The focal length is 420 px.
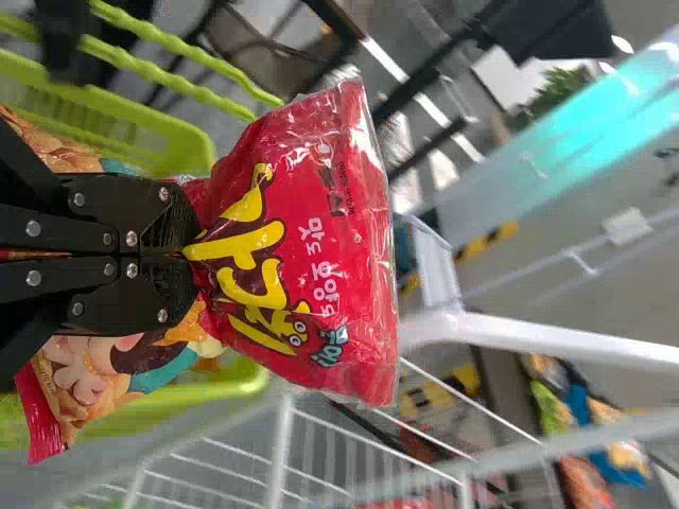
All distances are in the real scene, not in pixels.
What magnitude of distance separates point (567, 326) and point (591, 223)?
44.5 cm

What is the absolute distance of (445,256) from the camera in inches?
76.73

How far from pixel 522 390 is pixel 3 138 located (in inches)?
49.24

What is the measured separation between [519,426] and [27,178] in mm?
1156

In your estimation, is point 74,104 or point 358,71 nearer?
point 74,104

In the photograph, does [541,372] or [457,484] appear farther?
[541,372]

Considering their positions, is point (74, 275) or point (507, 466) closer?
point (74, 275)

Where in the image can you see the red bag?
(350, 244)

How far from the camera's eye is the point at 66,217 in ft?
0.346

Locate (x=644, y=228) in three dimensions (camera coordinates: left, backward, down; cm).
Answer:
(-102.2, -140.9, -8.0)

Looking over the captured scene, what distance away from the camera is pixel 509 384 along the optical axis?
1.115 meters

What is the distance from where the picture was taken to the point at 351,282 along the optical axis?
5.93 inches

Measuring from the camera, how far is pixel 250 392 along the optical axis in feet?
1.155

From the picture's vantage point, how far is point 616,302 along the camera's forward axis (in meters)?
1.415

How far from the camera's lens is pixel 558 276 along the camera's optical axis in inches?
63.00

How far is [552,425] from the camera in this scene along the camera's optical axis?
1.077 m

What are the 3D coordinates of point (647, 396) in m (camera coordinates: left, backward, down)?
(-1.185, -1.616, 0.565)

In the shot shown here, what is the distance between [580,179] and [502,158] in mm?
475
